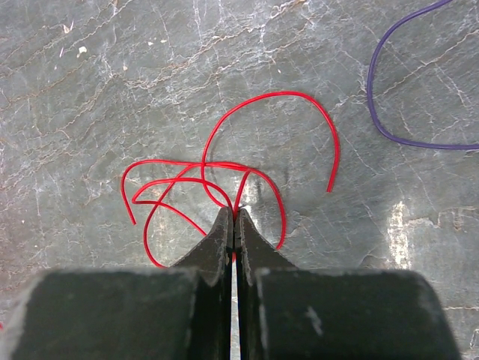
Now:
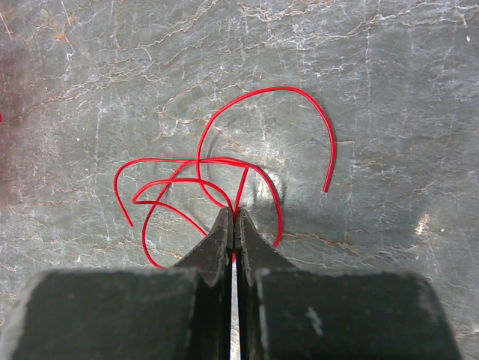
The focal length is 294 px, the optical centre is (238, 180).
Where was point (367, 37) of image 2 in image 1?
[217, 84]
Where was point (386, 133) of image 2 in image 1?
[249, 150]
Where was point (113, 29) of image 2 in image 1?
[33, 121]
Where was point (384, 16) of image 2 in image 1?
[223, 67]
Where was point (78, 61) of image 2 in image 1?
[10, 153]
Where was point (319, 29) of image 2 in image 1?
[184, 86]
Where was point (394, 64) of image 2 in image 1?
[240, 99]
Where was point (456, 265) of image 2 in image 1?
[324, 235]
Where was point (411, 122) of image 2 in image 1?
[263, 138]
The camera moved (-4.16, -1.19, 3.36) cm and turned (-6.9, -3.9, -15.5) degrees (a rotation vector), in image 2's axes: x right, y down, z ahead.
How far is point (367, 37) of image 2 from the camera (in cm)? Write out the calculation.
Match in image 1: (217, 84)
Lens distortion: small
Corrected for the turn = (217, 84) rotated by (6.9, 3.9, 15.5) degrees = (269, 44)
Disparity in x = 269 - 367 = -98 px
Pixels from centre = 269 - 238 = 31 px
Depth = (focal length · move right - pixels from centre · move ahead) / disparity = (294 · (-4.16) - 31 · 3.36) / (-98) = (-1223.04 - 104.16) / (-98) = -1327.2 / (-98) = 13.5 cm
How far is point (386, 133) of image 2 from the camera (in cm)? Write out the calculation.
Match in image 1: (249, 150)
Lens distortion: small
Corrected for the turn = (249, 150) rotated by (6.9, 3.9, 15.5) degrees = (282, 121)
Disparity in x = 282 - 386 = -104 px
Pixels from centre = 282 - 238 = 44 px
Depth = (focal length · move right - pixels from centre · move ahead) / disparity = (294 · (-4.16) - 44 · 3.36) / (-104) = (-1223.04 - 147.84) / (-104) = -1370.88 / (-104) = 13.2 cm
